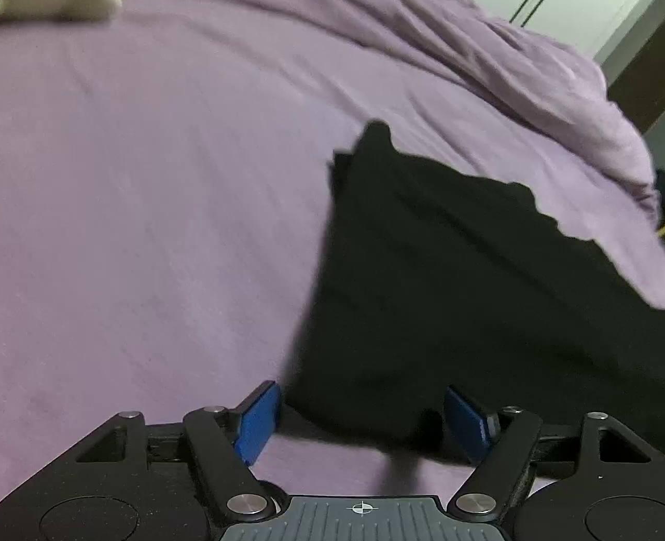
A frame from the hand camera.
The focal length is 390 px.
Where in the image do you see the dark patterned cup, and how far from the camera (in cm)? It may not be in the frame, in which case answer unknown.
unknown
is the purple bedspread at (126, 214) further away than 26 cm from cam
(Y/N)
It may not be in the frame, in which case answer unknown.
N.
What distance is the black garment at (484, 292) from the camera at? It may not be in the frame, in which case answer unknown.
23.8 cm.
